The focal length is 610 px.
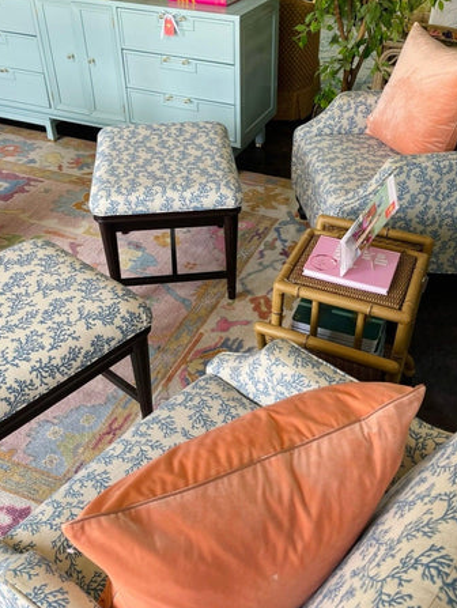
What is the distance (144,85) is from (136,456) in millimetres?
2167

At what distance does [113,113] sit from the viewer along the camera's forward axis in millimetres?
3040

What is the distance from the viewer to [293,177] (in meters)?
2.49

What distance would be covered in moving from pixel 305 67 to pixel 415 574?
3061 mm

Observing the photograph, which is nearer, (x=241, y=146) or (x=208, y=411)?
(x=208, y=411)

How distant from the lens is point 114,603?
830 millimetres

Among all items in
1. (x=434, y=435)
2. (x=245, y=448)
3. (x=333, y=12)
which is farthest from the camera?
(x=333, y=12)

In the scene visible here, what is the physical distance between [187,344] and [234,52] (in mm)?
1338

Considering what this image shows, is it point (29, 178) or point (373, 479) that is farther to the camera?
point (29, 178)

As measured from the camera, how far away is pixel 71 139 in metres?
3.31

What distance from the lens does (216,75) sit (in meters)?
2.67

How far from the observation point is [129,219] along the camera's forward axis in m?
1.91

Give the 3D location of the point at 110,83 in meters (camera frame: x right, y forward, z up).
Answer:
(-0.57, 2.95, 1.07)

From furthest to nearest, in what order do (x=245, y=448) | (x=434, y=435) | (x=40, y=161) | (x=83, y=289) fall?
(x=40, y=161) > (x=83, y=289) > (x=434, y=435) > (x=245, y=448)

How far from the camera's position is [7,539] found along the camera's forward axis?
1054 millimetres

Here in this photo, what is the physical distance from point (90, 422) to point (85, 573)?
79 cm

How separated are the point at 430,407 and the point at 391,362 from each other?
491 millimetres

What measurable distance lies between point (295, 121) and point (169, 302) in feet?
5.65

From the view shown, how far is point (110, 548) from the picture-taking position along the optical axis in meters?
0.68

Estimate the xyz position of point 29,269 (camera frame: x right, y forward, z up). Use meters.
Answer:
(-0.49, 1.54, 0.09)

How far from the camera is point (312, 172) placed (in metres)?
2.17

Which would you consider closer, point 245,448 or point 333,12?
point 245,448

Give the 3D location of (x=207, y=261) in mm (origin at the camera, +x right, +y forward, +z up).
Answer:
(-82, 2387, 165)
